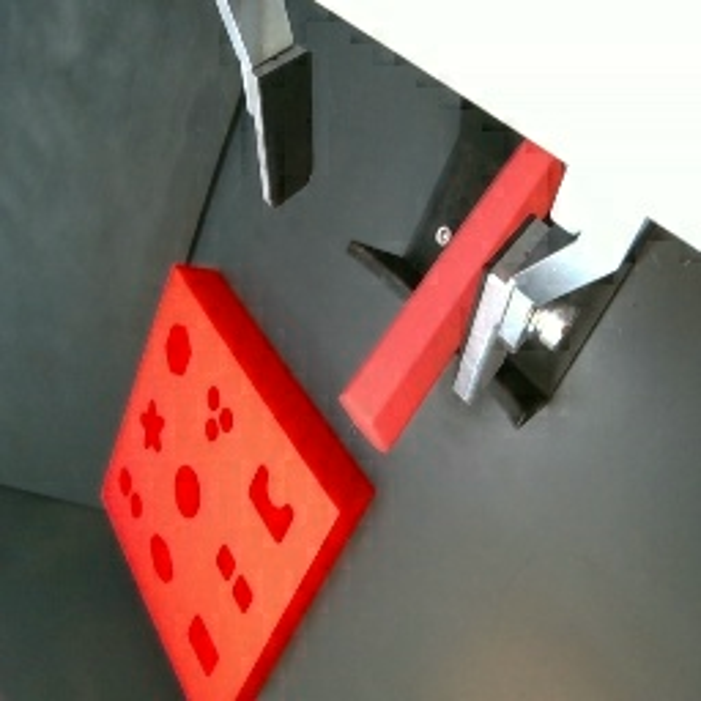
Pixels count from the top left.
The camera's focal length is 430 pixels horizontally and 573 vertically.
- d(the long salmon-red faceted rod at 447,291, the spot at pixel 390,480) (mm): 147
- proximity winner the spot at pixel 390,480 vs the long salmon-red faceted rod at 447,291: long salmon-red faceted rod at 447,291
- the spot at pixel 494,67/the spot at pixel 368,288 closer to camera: spot at pixel 494,67
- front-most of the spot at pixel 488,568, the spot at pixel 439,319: spot at pixel 439,319
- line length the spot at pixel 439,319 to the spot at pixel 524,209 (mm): 67
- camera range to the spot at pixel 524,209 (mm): 223
